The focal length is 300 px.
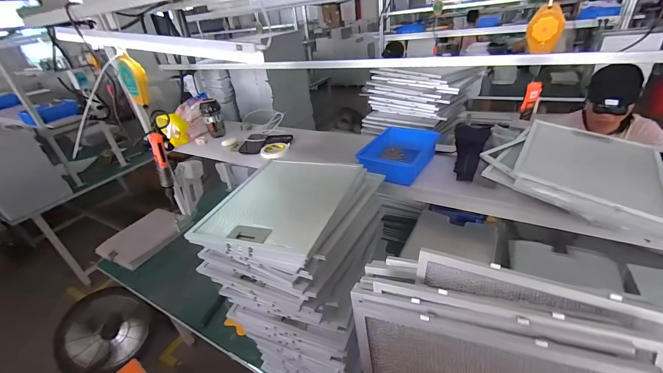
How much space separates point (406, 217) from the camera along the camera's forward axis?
1211 mm

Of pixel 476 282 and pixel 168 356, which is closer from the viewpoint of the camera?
pixel 476 282

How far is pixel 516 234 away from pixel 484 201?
103.7 centimetres

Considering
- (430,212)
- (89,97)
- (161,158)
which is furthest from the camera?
(89,97)

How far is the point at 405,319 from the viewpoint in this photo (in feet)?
1.182

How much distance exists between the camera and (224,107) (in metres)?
1.515

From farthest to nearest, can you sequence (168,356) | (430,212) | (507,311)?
(168,356), (430,212), (507,311)

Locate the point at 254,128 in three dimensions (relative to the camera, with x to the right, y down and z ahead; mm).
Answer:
(-346, -261, 1336)

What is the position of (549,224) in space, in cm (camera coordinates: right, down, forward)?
(46.6, 8.1, 63.5)

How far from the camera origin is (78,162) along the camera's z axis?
210.8 cm

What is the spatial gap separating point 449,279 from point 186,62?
1.337m

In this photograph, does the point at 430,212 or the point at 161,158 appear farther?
the point at 430,212

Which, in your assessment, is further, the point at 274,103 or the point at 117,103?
the point at 117,103

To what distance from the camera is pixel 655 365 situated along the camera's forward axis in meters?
0.272

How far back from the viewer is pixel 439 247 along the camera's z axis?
1.037m

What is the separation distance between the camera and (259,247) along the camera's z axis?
0.545 metres

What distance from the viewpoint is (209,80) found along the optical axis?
1447mm

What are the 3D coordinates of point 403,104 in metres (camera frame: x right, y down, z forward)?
(0.278, -0.315, 1.138)

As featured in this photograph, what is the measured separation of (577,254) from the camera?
974 mm

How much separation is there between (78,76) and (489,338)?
2285 mm

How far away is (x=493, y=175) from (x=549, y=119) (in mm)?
1048

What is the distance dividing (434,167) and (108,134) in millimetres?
2205

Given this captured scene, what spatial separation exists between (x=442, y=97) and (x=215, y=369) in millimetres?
1841
